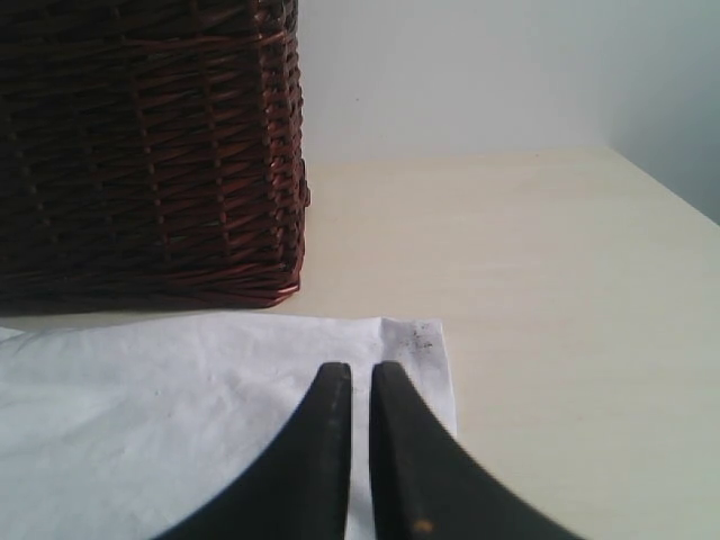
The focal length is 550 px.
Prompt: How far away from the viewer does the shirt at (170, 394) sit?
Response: 36.9 centimetres

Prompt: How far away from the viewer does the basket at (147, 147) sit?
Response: 37.7 centimetres

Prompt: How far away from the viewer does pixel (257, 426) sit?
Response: 34.5 centimetres

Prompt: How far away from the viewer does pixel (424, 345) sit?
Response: 40.7 centimetres

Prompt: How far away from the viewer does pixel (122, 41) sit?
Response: 33.9 centimetres

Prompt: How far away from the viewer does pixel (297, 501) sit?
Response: 6.8 centimetres

